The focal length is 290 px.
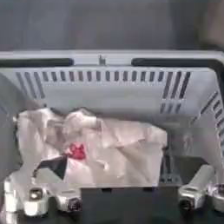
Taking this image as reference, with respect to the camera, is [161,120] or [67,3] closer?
[161,120]

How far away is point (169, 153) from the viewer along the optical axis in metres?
0.578

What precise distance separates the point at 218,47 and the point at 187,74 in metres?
0.078

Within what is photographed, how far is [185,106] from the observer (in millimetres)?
554

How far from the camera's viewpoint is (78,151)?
53.6 centimetres

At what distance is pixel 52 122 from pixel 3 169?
4.81 inches

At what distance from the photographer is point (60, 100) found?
54.8 centimetres

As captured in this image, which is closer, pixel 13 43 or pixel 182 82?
pixel 182 82

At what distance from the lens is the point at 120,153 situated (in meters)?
0.549

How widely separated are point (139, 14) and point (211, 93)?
392 mm

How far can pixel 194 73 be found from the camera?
48.3 centimetres

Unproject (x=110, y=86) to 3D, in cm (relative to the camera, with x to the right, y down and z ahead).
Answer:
(-0.2, -4.6, 51.5)

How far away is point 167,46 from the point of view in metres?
0.726

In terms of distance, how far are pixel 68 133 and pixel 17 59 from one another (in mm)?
174

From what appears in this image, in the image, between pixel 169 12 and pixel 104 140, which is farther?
pixel 169 12

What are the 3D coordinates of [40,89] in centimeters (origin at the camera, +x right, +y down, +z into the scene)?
(-13.0, -4.0, 51.9)

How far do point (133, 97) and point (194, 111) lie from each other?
123 mm

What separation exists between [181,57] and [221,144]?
15.1 centimetres

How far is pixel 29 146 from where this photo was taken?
0.539 meters

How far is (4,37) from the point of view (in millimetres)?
742

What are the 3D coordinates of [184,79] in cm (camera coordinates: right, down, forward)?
(12.6, -5.7, 49.6)
